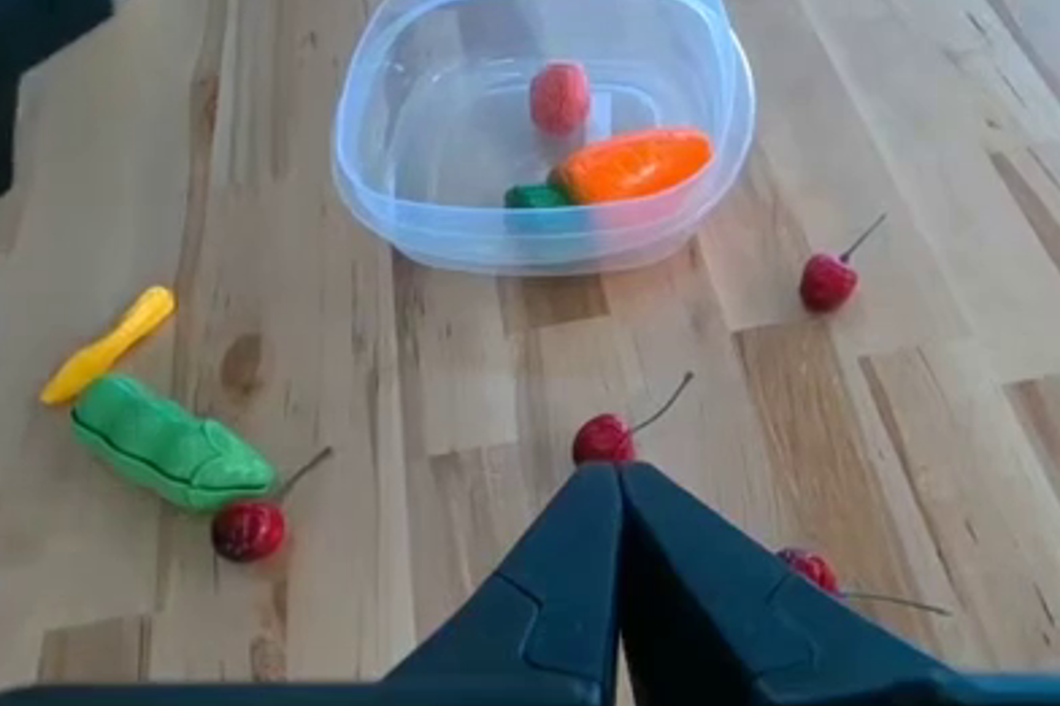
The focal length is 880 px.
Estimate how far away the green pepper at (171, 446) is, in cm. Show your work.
Real span ≈ 3.0 cm
Endpoints: (151, 488), (188, 413)
Apparent span = sqrt((188 - 151)^2 + (488 - 413)^2) = 84 px
Distance from the camera = focal length * real span / apparent span = 880 * 3.0 / 84 = 31.4 cm
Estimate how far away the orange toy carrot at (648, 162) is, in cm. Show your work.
Real span ≈ 6.7 cm
Endpoints: (552, 178), (709, 152)
Apparent span = sqrt((709 - 552)^2 + (178 - 152)^2) = 159 px
Distance from the camera = focal length * real span / apparent span = 880 * 6.7 / 159 = 37.1 cm
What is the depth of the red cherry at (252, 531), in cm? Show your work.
Real span ≈ 2.6 cm
Endpoints: (212, 531), (285, 531)
Apparent span = 285 - 212 = 73 px
Distance from the camera = focal length * real span / apparent span = 880 * 2.6 / 73 = 31.3 cm
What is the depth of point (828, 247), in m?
0.373
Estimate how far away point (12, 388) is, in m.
0.378
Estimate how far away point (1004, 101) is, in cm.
41.2
